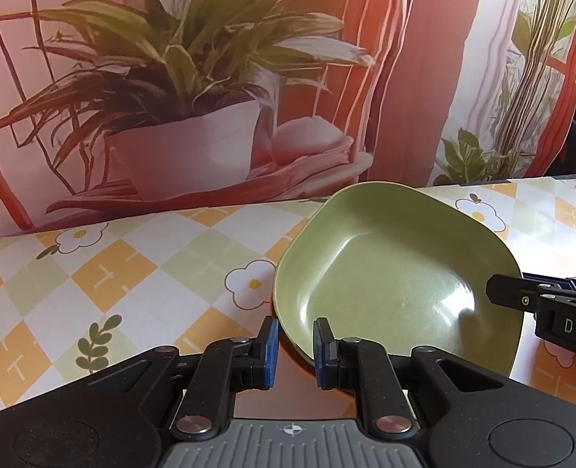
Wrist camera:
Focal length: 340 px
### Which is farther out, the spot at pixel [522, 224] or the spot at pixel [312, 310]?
the spot at pixel [522, 224]

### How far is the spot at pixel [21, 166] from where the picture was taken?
roughly 235 mm

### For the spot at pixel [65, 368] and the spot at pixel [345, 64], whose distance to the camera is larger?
the spot at pixel [345, 64]

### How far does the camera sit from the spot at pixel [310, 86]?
roughly 304 mm

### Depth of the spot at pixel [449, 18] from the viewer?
roughly 289 mm

